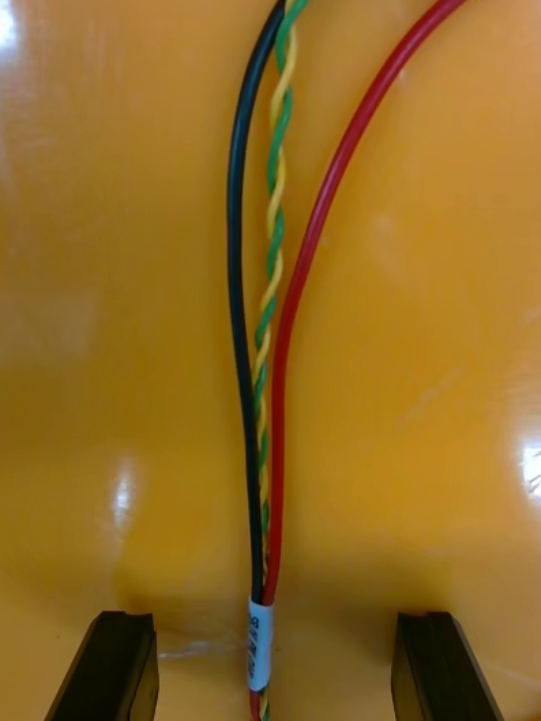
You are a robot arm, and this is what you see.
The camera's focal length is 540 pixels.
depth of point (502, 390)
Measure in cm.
That's 7.7 centimeters.
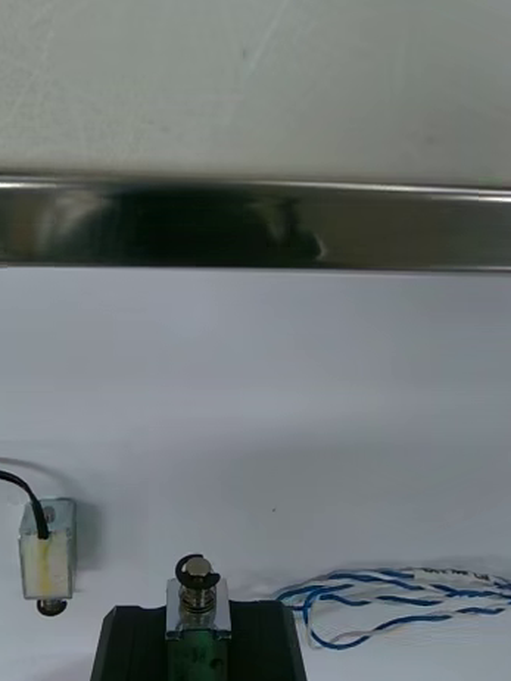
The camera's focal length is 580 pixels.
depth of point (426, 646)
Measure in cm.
That's 16.7 centimeters.
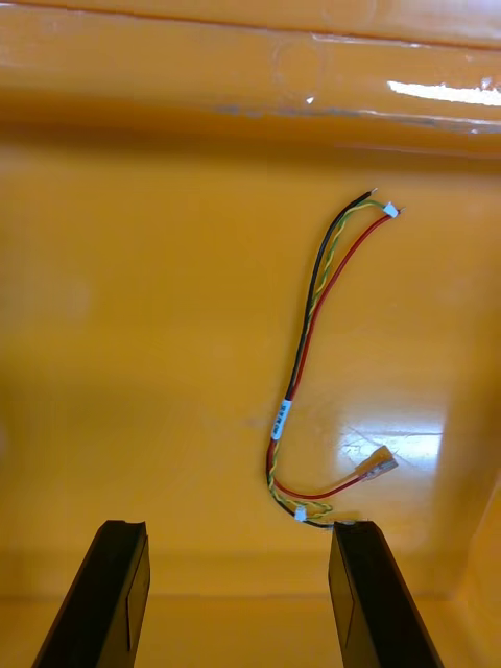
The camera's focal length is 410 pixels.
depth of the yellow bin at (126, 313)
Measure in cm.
That's 18.1 centimeters.
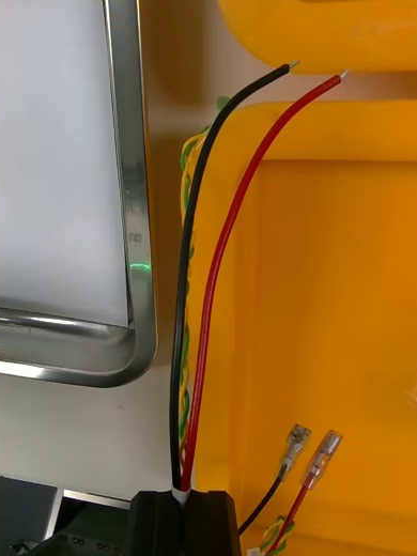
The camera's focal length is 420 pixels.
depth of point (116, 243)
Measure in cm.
That's 21.2 centimeters.
